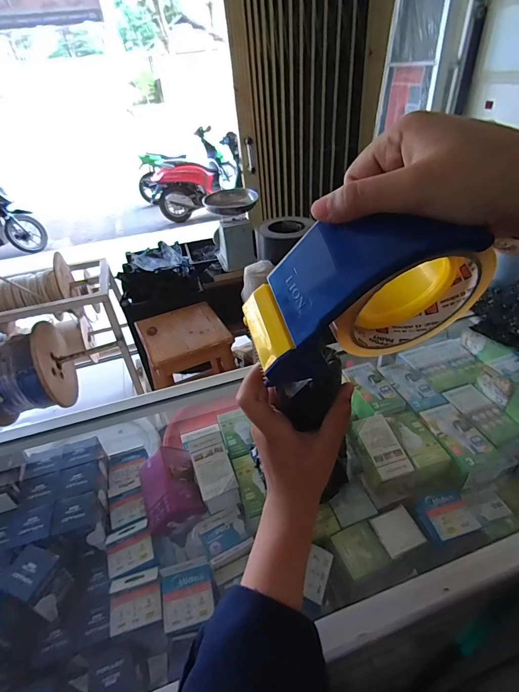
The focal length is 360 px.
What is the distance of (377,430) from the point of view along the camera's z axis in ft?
1.854

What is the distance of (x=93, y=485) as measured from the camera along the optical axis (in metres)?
0.537

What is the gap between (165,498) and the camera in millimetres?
520

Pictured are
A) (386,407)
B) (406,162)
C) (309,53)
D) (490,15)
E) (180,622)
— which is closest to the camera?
(406,162)

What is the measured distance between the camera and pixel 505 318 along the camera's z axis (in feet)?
2.154

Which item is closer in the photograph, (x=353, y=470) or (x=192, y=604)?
(x=192, y=604)

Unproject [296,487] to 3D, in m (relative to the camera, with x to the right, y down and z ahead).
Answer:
(0.029, 0.110, 0.279)

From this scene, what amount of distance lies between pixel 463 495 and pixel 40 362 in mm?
1328

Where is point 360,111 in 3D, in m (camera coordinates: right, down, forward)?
(0.630, -1.463, 2.232)

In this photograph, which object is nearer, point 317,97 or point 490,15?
point 490,15

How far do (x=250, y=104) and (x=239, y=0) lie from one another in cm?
42.2

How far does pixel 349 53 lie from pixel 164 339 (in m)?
1.972

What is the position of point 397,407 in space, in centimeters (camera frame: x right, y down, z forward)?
(23.5, 10.6, 61.0)

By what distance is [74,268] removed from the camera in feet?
5.461

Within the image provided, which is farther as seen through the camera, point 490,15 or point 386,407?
point 490,15

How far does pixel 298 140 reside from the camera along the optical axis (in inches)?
86.79

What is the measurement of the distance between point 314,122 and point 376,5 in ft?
1.968

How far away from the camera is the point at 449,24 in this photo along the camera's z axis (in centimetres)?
138.1

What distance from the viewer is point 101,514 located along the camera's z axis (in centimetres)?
52.8

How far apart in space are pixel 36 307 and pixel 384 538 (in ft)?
4.402

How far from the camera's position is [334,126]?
2256 mm

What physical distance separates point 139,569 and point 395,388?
493mm

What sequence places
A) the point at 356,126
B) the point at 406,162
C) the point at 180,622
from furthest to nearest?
the point at 356,126
the point at 180,622
the point at 406,162
